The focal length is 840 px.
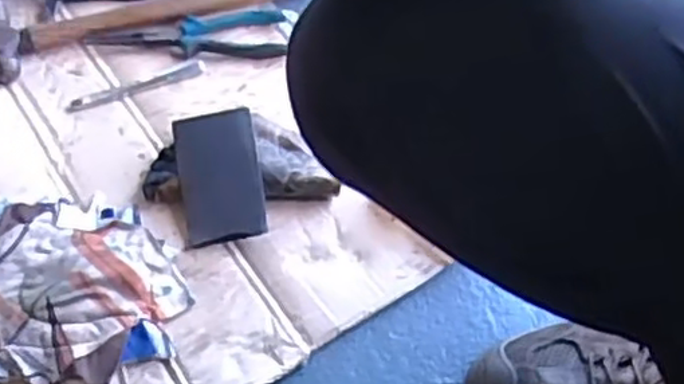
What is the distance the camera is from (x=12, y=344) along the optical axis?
62.6cm

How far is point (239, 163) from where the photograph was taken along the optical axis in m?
0.74

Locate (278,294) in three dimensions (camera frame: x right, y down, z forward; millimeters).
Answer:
(-53, 85, 696)

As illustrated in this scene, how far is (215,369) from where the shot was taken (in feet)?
2.13

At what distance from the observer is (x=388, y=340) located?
2.256ft

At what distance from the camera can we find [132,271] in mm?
675

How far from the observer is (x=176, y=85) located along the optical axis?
808mm

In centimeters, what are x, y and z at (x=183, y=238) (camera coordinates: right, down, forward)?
(-13.2, 3.9, 69.9)

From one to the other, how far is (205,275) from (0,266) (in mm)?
158

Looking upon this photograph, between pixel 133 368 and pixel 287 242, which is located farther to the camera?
pixel 287 242

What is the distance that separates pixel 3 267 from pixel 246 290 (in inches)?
7.45

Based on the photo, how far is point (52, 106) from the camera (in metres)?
0.77

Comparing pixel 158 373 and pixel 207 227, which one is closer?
pixel 158 373

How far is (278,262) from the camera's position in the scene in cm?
70.9

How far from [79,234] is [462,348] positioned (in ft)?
1.08

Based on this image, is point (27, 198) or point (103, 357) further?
point (27, 198)

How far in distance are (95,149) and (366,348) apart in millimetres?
312

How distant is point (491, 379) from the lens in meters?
0.62

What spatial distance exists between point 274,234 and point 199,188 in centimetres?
7.6

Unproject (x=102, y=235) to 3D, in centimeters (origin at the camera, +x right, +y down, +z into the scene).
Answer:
(-19.6, 3.6, 68.9)

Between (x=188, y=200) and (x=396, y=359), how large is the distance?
8.73 inches
